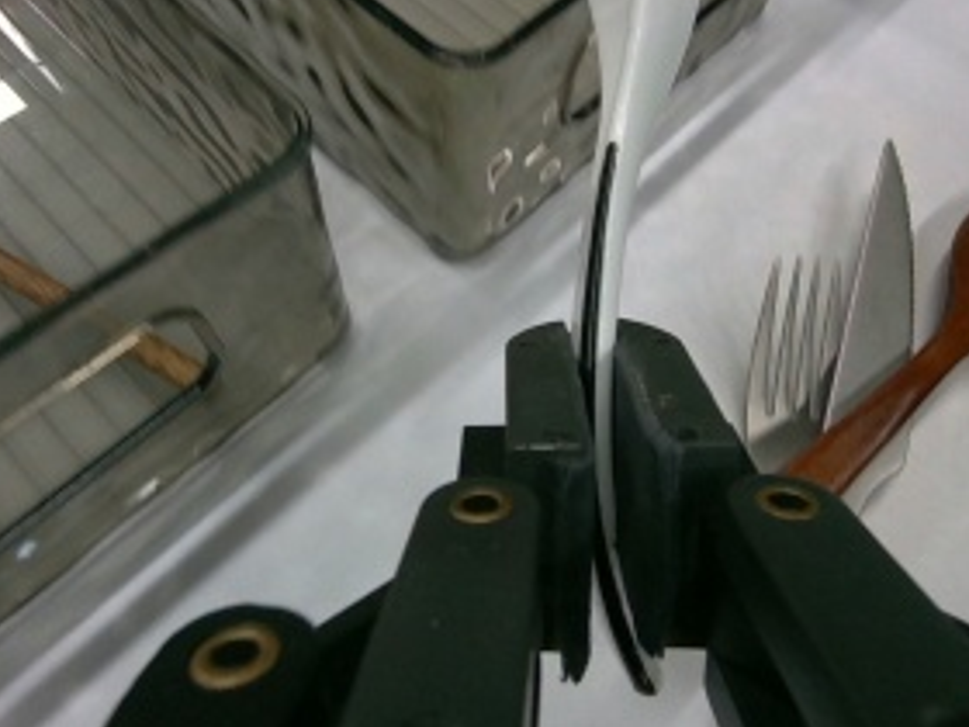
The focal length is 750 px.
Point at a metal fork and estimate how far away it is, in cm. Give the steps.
Position in the image: (797, 330)
Opposite edges: (751, 359), (829, 373)
Span in pixels = √((829 - 751)² + (373 - 359)²) = 79 px
Real span ≈ 2.0 cm
Distance = focal length · real span / span in pixels = 750 · 2.0 / 79 = 19.0 cm
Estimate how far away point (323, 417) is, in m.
0.185
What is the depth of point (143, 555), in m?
0.168
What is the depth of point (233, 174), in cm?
19.7
